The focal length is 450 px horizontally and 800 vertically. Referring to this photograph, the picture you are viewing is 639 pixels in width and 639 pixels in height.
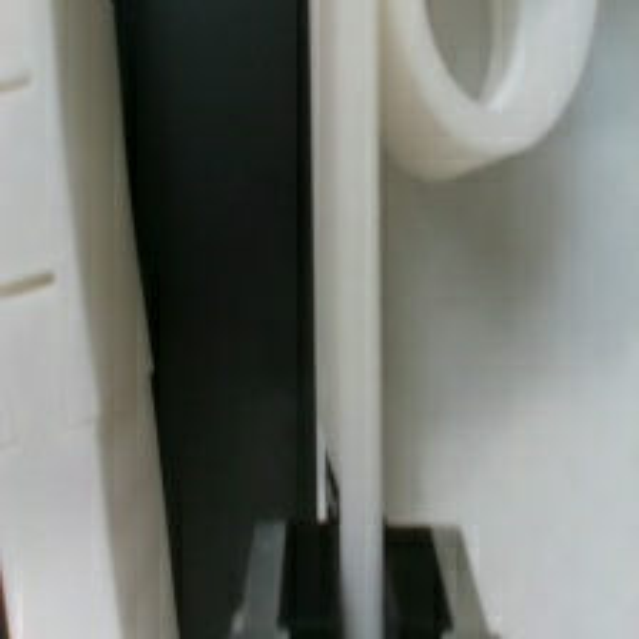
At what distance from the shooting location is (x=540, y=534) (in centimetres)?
9.1

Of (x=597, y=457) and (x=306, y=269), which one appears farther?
(x=306, y=269)

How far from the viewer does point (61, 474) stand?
0.280 ft

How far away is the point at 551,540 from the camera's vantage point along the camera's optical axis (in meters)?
0.09

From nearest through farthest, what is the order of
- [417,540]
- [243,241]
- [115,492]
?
[417,540] → [115,492] → [243,241]

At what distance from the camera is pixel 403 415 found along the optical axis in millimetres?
88

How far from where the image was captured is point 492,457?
0.293 ft

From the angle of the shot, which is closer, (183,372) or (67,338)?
(67,338)

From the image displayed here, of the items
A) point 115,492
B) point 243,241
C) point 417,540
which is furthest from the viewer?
point 243,241

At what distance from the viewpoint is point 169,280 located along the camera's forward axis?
0.11 m

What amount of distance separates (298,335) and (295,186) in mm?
21

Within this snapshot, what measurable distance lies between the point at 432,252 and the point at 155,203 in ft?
0.22

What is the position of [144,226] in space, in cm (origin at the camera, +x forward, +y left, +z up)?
(11.2, 4.4, 1.2)

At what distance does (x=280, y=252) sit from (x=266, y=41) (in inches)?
1.14

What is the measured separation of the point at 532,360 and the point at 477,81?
1.26 inches

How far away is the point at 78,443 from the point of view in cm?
8.6

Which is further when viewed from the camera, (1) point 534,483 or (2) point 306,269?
(2) point 306,269

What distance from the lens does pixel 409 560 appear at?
6.8 centimetres

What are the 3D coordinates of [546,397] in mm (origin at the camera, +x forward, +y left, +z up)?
(89, -44, -9)

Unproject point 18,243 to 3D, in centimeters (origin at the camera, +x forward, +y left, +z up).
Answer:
(8.3, 5.6, 0.7)

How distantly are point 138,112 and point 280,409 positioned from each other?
0.05 m

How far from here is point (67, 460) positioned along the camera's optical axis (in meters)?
0.09

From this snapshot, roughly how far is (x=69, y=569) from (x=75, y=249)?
34 millimetres
